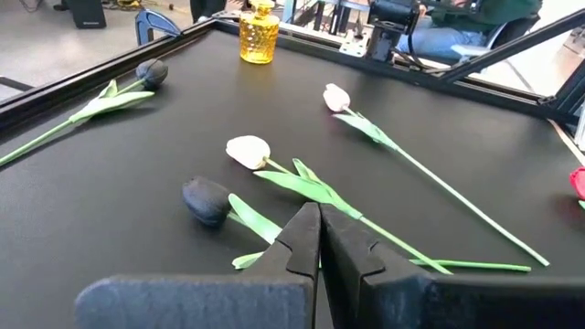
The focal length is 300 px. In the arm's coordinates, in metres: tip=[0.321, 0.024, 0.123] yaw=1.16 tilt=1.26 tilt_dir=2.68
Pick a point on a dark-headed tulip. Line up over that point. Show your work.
Dark-headed tulip: pixel (206, 200)
Going straight down, the gripper lands: below the picture
Error right in the picture ≈ -0.069 m
Error up in the picture ≈ 0.101 m
Picture right, in the arm's axes = (cos(yaw), sin(yaw)) = (cos(1.16), sin(1.16)) = (0.399, 0.917)
Picture up, in the arm's axes = (-sin(yaw), cos(yaw)) = (-0.917, 0.399)
Move = error right × picture right + error up × picture up = -0.069 × (0.399, 0.917) + 0.101 × (-0.917, 0.399) = (-0.120, -0.023) m
New position = tip + move = (0.321, 0.024) + (-0.120, -0.023) = (0.201, 0.001) m
Distance to move = √((-0.120)² + (-0.023)²) = 0.122 m
Already lined up (within 0.02 m)? 0.122 ≥ 0.02, so no
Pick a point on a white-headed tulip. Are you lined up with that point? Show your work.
White-headed tulip: pixel (249, 152)
Going straight down, the gripper lands: below the picture
Error right in the picture ≈ -0.044 m
Error up in the picture ≈ 0.183 m
Picture right, in the arm's axes = (cos(yaw), sin(yaw)) = (cos(1.16), sin(1.16)) = (0.399, 0.917)
Picture up, in the arm's axes = (-sin(yaw), cos(yaw)) = (-0.917, 0.399)
Move = error right × picture right + error up × picture up = -0.044 × (0.399, 0.917) + 0.183 × (-0.917, 0.399) = (-0.185, 0.033) m
New position = tip + move = (0.321, 0.024) + (-0.185, 0.033) = (0.136, 0.057) m
Distance to move = √((-0.185)² + 0.033²) = 0.188 m
Lined up (within 0.02 m)? 0.188 ≥ 0.02, so no
